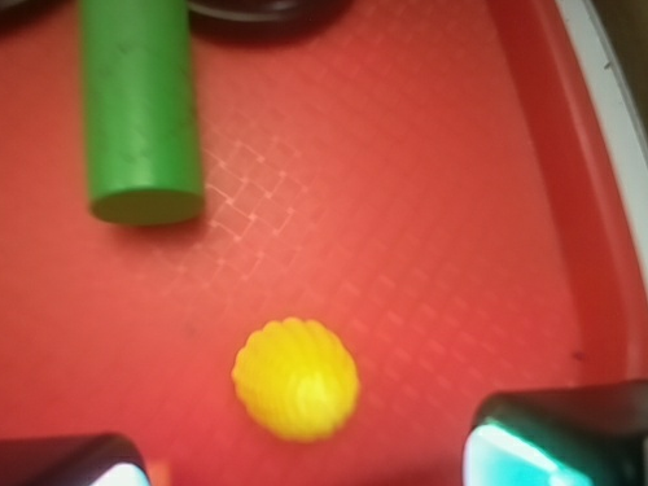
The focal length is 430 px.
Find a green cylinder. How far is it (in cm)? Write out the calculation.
Location: (139, 105)
Endpoints: (83, 109), (196, 103)
Size in pixels = sqrt((196 - 83)^2 + (109 - 103)^2) = 113 px
Actual size ≈ 2.8 cm
Depth = focal length * actual size / size in pixels = 430 * 2.8 / 113 = 10.7 cm
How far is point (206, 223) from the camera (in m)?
0.125
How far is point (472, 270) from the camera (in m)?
0.140
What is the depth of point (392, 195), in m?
0.137
